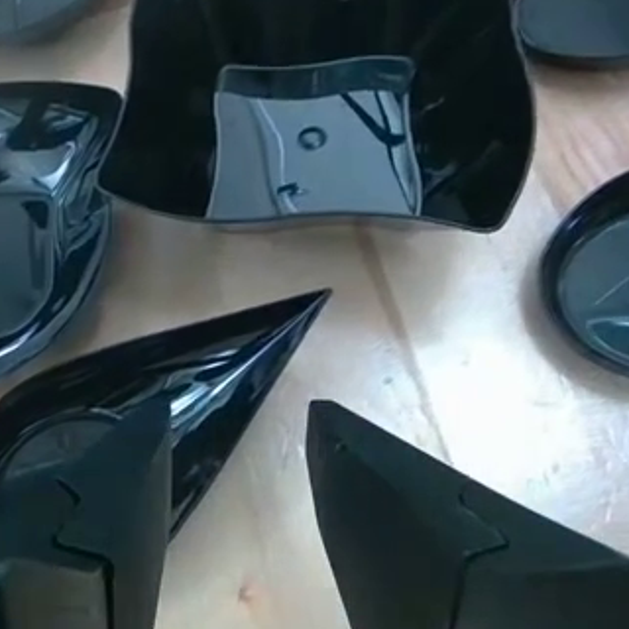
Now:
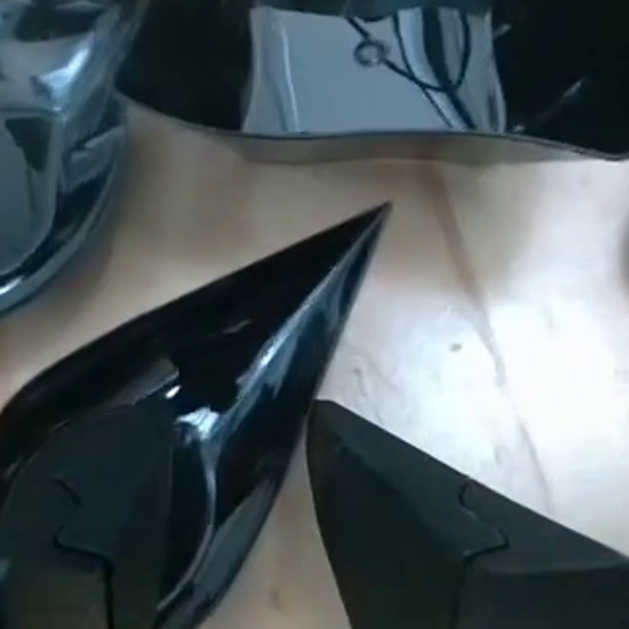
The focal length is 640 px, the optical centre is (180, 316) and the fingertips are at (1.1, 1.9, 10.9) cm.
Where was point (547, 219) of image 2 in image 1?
[460, 270]
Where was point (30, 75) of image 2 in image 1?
[31, 176]
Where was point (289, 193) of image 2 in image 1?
[250, 256]
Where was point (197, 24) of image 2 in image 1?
[170, 119]
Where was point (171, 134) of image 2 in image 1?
[148, 214]
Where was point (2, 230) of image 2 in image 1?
[9, 295]
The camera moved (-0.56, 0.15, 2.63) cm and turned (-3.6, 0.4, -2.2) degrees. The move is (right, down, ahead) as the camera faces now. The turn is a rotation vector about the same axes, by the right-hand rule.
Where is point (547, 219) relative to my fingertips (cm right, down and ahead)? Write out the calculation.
Same point in image 1: (460, 270)
Lens distortion: small
Without the rotation = (460, 270) rotated by (3.6, -0.4, 2.2) degrees = (459, 240)
Parallax in x = 459 - 547 = -88 px
Pixels from centre = 459 - 180 = 279 px
Depth = (focal length * move right - pixels from centre * move ahead) / parallax = (640 * (-0.56) - 279 * 2.63) / (-88) = (-358.4 - 733.77) / (-88) = -1092.17 / (-88) = 12.4 cm
Right of the camera = (x - centre x) * depth / focal length = (547 - 180) * 12.4 / 640 = 7.1 cm
Down from the camera = (y - centre y) * depth / focal length = (219 - 316) * 12.4 / 640 = -1.9 cm
Offset = (right, down, depth) - fingertips = (7.1, -1.9, 12.4) - (1.1, 1.9, 10.9) = (6.0, -3.8, 1.5) cm
If I closed now, would that point be between the fingertips? no
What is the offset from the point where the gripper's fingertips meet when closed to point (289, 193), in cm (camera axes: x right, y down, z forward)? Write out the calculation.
Same point in image 1: (250, 256)
Lens distortion: small
Without the rotation = (250, 256) rotated by (3.6, -0.4, 2.2) degrees = (249, 218)
Parallax in x = 249 - 289 = -40 px
Pixels from centre = 249 - 180 = 69 px
Depth = (focal length * move right - pixels from centre * move ahead) / parallax = (640 * (-0.56) - 69 * 2.63) / (-40) = (-358.4 - 181.47) / (-40) = -539.87 / (-40) = 13.5 cm
Right of the camera = (x - centre x) * depth / focal length = (289 - 180) * 13.5 / 640 = 2.3 cm
Down from the camera = (y - centre y) * depth / focal length = (193 - 316) * 13.5 / 640 = -2.6 cm
Offset = (right, down, depth) - fingertips = (2.3, -2.6, 13.5) - (1.1, 1.9, 10.9) = (1.2, -4.5, 2.6) cm
If I closed now, would that point be between the fingertips? no
